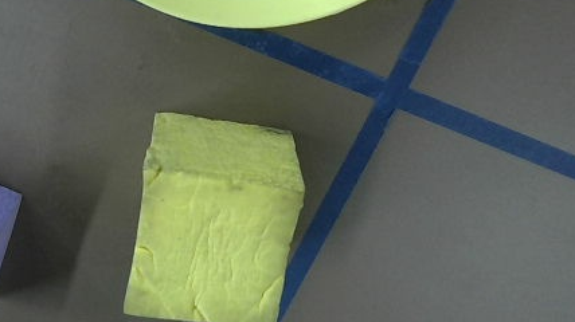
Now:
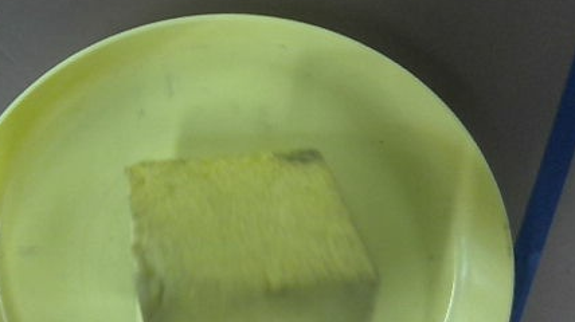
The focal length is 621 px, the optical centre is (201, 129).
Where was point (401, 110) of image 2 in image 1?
out of view
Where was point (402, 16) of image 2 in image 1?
out of view
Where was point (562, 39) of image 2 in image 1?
out of view
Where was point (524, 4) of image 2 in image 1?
out of view
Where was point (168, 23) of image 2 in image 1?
out of view
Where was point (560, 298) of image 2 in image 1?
out of view
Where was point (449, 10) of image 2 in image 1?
out of view
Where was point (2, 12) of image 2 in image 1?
out of view
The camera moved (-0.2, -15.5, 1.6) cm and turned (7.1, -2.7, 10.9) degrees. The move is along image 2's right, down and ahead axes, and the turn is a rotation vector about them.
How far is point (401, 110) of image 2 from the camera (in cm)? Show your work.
In image 1: out of view, so can't triangulate
Estimated depth ≈ 19.3 cm
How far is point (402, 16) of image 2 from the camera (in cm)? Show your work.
In image 1: out of view, so can't triangulate
Estimated depth ≈ 20.0 cm
